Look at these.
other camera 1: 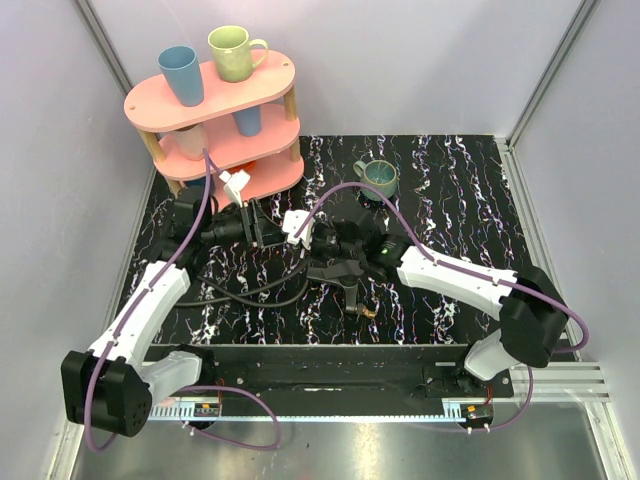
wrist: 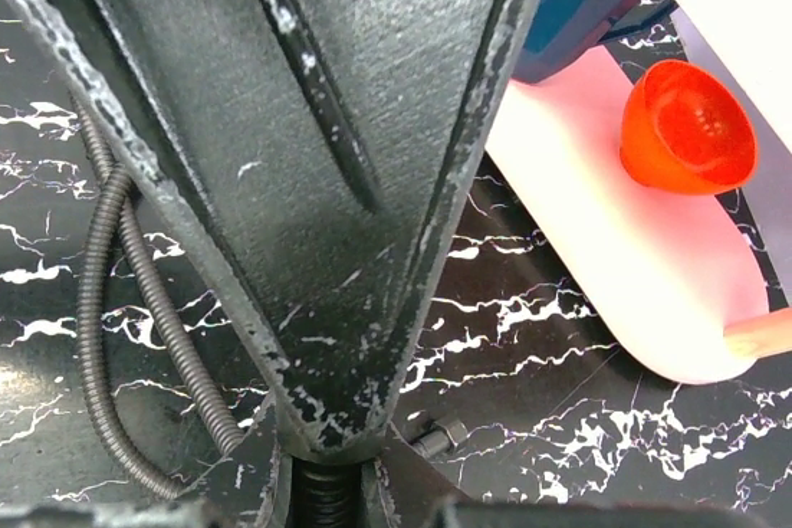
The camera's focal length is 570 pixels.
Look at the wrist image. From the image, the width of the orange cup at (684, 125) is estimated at 109 mm.
